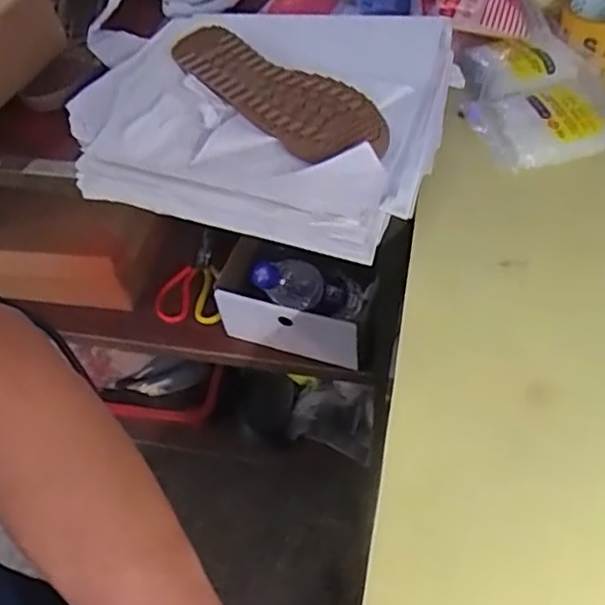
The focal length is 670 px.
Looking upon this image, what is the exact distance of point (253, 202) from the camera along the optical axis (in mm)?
660

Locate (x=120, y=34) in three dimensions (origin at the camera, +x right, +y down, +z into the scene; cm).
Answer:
(-23.1, -34.0, 85.4)

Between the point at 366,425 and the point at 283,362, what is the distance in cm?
29.2

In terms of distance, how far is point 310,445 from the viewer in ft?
3.911

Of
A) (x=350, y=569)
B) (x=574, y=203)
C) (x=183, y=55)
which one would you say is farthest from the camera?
(x=350, y=569)

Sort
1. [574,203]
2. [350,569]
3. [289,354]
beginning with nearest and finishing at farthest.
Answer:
[574,203] < [289,354] < [350,569]

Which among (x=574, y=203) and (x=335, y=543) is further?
(x=335, y=543)

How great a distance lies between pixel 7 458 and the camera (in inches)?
12.90

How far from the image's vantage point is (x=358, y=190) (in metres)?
0.647

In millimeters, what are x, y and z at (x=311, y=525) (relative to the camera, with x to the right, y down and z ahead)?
(15, 388, 1161)

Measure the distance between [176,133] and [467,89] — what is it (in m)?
0.334

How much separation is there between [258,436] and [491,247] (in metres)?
0.680

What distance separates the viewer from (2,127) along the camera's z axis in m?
0.778

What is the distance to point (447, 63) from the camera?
73.4 centimetres

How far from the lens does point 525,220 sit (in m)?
0.638

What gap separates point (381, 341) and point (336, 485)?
1.408ft

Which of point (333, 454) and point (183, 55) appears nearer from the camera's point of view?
point (183, 55)

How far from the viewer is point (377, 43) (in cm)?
76.2

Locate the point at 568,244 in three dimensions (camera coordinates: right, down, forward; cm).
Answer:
(25.3, -5.6, 63.5)

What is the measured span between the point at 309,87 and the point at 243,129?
0.081 meters

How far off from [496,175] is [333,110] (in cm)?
17.5

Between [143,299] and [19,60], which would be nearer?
[19,60]

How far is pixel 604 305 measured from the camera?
2.045 ft
